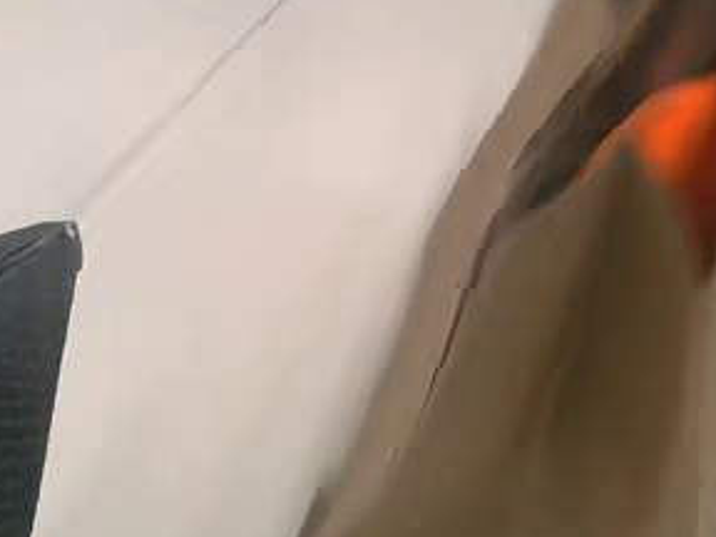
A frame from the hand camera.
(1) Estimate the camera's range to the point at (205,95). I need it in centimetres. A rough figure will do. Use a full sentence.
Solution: Relative to the camera, the point at (205,95) sits at a depth of 44 centimetres.
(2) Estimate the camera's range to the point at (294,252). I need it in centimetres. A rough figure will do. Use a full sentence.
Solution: Relative to the camera, the point at (294,252) sits at a depth of 36 centimetres.
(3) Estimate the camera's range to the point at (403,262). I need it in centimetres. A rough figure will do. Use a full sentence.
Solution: Relative to the camera, the point at (403,262) sits at a depth of 36 centimetres.
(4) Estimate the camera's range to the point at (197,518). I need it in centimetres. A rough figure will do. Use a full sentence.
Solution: Relative to the camera, the point at (197,518) sits at a depth of 27 centimetres.
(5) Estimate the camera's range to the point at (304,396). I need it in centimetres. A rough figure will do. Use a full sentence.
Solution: Relative to the camera, the point at (304,396) sits at a depth of 31 centimetres.
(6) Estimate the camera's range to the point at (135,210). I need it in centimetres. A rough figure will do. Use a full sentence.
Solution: Relative to the camera, the point at (135,210) sits at a depth of 37 centimetres.
